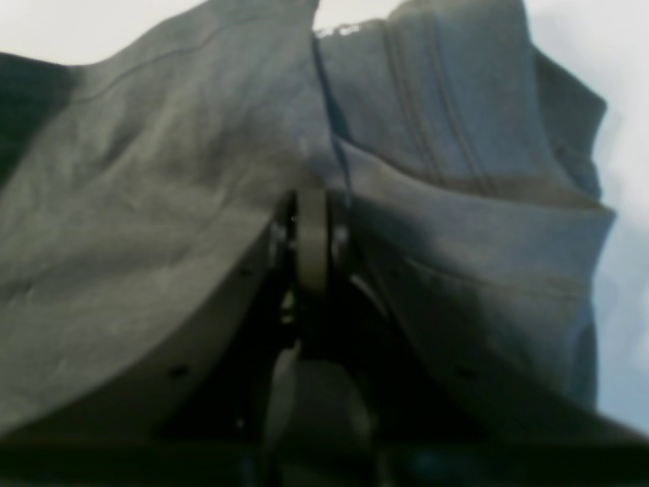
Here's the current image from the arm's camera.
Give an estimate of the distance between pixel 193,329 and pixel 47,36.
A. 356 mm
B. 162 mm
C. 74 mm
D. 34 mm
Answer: B.
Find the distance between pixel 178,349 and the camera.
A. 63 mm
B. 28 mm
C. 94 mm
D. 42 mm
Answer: A.
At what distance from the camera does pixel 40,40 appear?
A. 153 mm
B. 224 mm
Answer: A.
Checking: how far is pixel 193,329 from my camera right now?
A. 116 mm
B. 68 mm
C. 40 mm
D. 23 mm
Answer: B.
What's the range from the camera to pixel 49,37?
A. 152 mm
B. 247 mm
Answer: A.
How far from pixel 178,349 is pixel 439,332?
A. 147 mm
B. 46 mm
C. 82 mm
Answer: B.
